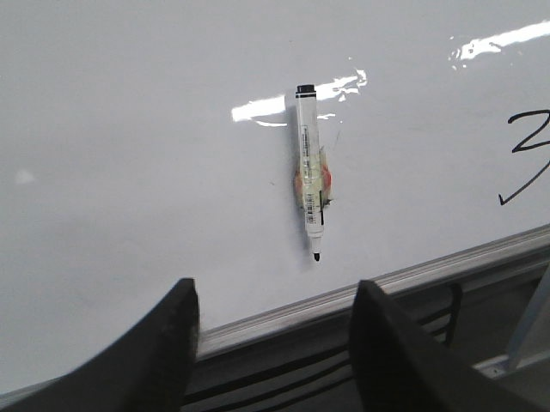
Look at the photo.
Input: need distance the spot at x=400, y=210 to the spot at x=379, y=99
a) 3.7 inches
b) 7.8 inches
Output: a
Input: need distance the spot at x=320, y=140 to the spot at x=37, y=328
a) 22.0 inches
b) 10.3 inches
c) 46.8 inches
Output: b
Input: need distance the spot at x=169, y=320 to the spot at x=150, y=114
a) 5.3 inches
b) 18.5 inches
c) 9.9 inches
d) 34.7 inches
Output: c
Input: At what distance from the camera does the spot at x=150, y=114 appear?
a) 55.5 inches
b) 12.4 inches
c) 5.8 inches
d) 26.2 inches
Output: b
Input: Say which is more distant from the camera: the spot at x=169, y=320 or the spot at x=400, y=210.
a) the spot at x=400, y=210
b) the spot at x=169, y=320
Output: a
